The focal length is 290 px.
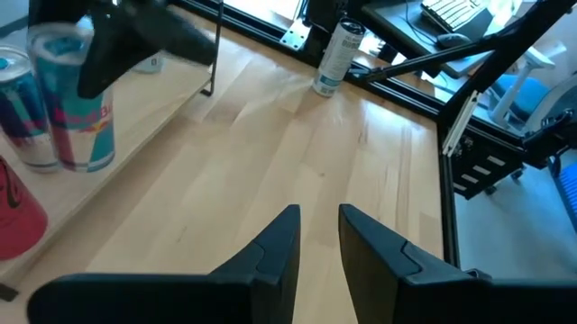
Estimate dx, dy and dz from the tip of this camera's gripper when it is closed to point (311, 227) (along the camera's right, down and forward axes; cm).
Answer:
(2.1, 7.6, 33.8)

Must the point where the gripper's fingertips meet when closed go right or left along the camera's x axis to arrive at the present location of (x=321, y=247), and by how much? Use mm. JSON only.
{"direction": "right", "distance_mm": 35}

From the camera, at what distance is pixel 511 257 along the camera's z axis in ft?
5.37

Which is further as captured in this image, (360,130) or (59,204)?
(360,130)

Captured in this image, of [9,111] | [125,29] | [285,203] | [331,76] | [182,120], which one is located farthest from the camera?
[331,76]

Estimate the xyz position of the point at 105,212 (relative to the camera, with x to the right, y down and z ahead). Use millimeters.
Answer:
(-240, 62, 374)

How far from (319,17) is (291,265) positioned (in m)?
0.64

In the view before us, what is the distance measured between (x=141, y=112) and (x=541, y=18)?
695 mm

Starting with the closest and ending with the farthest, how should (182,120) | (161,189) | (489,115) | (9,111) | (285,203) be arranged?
(9,111) < (161,189) < (285,203) < (182,120) < (489,115)

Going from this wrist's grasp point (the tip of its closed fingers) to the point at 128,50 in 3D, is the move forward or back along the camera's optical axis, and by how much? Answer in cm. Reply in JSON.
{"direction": "forward", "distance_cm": 10.2}

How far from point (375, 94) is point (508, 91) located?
1462mm

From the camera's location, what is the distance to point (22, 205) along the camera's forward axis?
0.835 feet

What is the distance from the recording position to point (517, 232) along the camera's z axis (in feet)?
5.82

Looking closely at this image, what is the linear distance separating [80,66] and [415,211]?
520 millimetres

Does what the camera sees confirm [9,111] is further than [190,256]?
No

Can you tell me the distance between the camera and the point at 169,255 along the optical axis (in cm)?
36.6

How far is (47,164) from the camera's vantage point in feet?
1.07

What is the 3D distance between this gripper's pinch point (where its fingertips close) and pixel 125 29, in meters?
0.18

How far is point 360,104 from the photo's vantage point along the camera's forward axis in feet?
2.21

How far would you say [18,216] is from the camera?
0.25m

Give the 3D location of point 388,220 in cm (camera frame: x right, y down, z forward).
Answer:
(16.6, 9.4, 49.9)

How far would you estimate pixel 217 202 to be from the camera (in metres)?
0.43

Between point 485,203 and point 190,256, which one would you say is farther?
point 485,203

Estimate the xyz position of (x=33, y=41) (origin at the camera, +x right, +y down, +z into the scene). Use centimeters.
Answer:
(-19.0, -9.1, 21.3)

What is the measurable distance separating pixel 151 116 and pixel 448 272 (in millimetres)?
452

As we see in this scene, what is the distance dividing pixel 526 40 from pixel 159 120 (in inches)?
26.38

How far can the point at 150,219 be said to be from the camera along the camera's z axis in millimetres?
386
